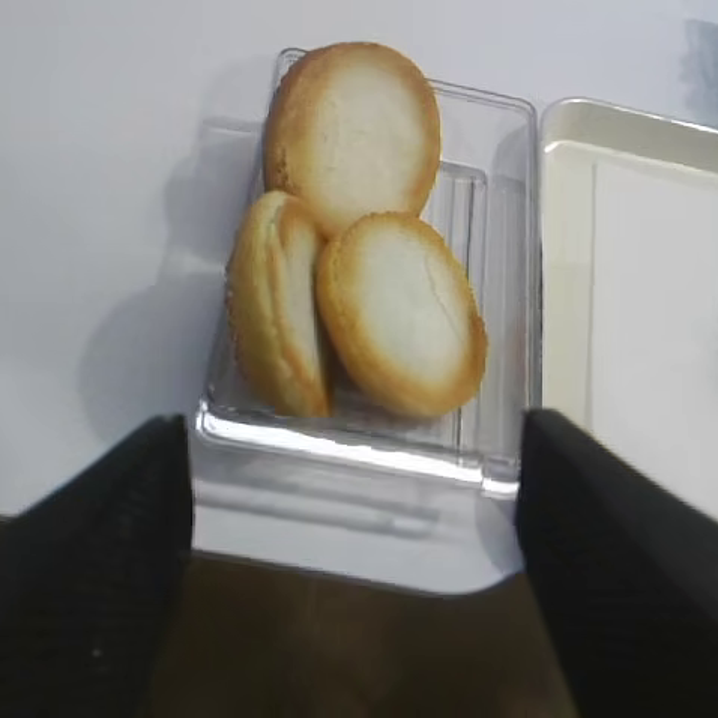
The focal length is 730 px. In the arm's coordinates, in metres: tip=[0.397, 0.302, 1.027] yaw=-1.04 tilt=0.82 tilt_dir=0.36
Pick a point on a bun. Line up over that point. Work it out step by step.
Bun: pixel (395, 298)
Spot straight below the gripper: (255, 600)
Offset right in the picture ≈ 0.050 m
Offset up in the picture ≈ 0.118 m
Picture right, in the arm's axes = (cos(yaw), sin(yaw)) = (cos(-1.04), sin(-1.04)) = (0.506, -0.862)
Picture up, in the arm's axes = (-sin(yaw), cos(yaw)) = (0.862, 0.506)
Move = offset right × picture right + offset up × picture up = 0.050 × (0.506, -0.862) + 0.118 × (0.862, 0.506) = (0.127, 0.017) m
Goal = tip + move = (0.397, 0.302) + (0.127, 0.017) = (0.524, 0.319) m
Length of the move = √(0.127² + 0.017²) = 0.128 m
Lined up to begin with (within 0.02 m)? 0.128 ≥ 0.02, so no
